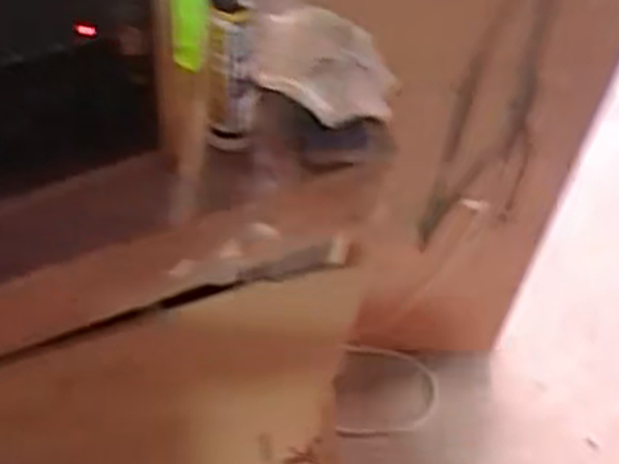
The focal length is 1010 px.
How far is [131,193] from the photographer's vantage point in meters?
0.92

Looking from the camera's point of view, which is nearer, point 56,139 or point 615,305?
point 56,139

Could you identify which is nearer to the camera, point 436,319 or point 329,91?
point 329,91

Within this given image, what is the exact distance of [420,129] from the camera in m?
1.29

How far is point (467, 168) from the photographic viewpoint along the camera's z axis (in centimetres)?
135.0

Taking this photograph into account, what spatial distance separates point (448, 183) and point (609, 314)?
28.72 inches

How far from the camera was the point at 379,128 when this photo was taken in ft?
3.37

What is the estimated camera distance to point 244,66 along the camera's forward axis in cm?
89.1

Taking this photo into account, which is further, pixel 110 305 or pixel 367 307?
pixel 367 307

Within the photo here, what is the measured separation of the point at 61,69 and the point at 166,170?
153mm

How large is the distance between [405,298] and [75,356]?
2.280ft

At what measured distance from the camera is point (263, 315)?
114.5cm

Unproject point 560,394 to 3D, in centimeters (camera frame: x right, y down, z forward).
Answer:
(46.1, 30.0, 184.7)

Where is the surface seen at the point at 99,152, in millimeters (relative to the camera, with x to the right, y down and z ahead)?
(-192, -73, 919)

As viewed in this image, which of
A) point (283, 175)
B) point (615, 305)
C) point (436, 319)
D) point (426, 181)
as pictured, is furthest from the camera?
point (615, 305)

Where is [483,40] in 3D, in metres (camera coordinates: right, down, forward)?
(0.208, -0.230, 1.206)

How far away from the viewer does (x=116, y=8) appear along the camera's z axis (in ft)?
2.72

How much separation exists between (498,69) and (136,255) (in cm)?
56.1

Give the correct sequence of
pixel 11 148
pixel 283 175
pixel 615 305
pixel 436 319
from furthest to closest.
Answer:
pixel 615 305, pixel 436 319, pixel 283 175, pixel 11 148

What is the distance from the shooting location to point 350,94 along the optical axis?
100.6 centimetres

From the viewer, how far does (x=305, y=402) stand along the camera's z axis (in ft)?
4.64

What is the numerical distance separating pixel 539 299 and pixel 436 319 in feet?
1.08

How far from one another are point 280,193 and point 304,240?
0.376 feet
